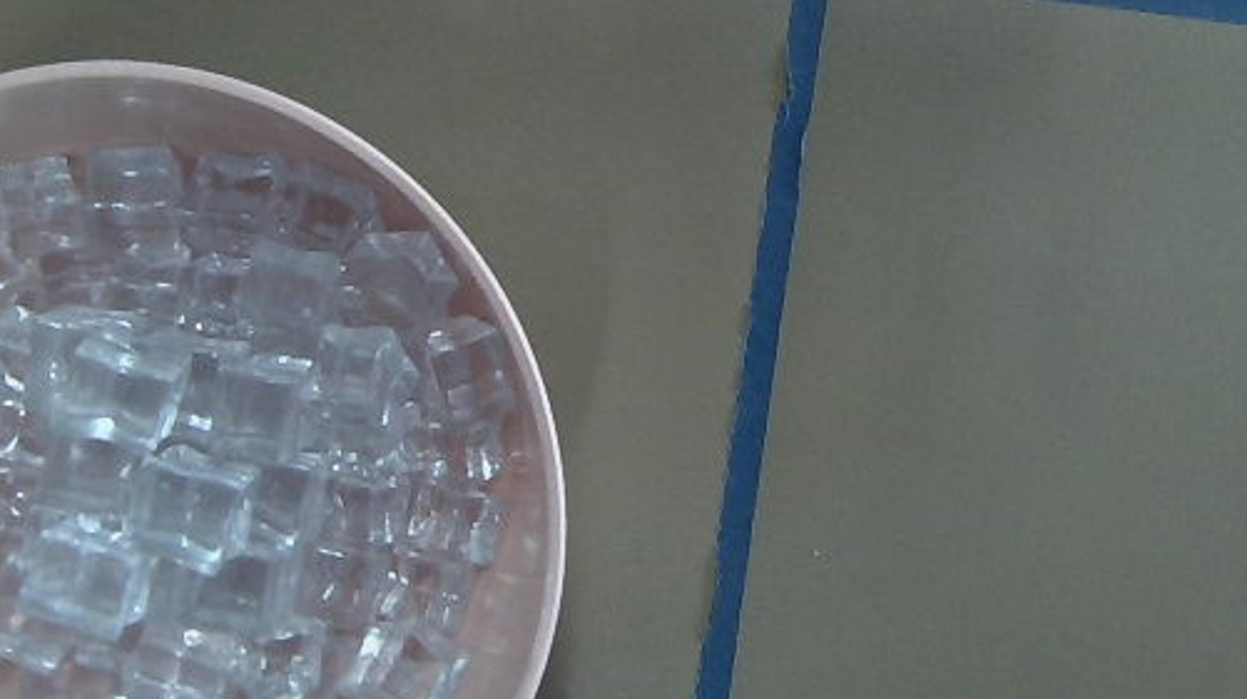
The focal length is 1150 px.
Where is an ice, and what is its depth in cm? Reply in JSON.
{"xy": [187, 521], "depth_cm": 29.7}
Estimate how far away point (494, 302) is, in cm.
25.3
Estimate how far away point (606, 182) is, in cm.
34.6
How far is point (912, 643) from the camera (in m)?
0.343
